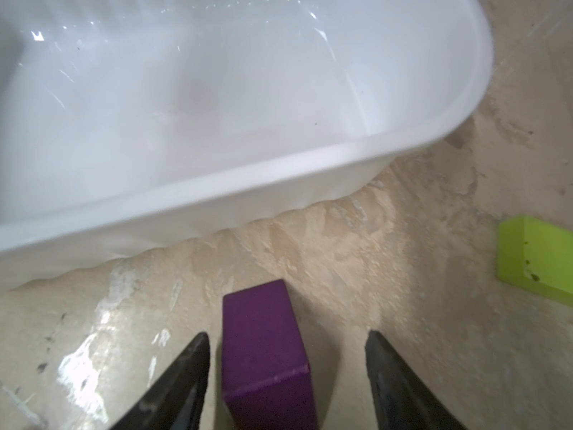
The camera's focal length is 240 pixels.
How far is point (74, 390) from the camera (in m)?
0.097
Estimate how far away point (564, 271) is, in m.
0.113
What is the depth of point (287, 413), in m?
0.084
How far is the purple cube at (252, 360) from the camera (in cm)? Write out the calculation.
Actual span ≈ 2.9 cm
Opposite edges: (222, 365), (306, 353)
Apparent span = √((306 − 222)² + (365 − 353)²) = 85 px
Distance = focal length × actual span ÷ apparent span = 240 × 2.9 ÷ 85 = 8.2 cm
